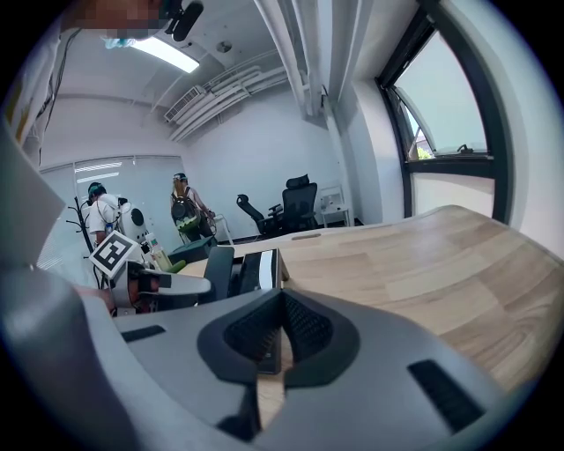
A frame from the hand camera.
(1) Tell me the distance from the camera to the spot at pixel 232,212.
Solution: 2.70 m.
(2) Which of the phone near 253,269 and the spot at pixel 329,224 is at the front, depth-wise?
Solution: The phone near 253,269.
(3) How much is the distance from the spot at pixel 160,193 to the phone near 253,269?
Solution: 2.93 m.
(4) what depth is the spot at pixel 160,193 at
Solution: 1.99 m.
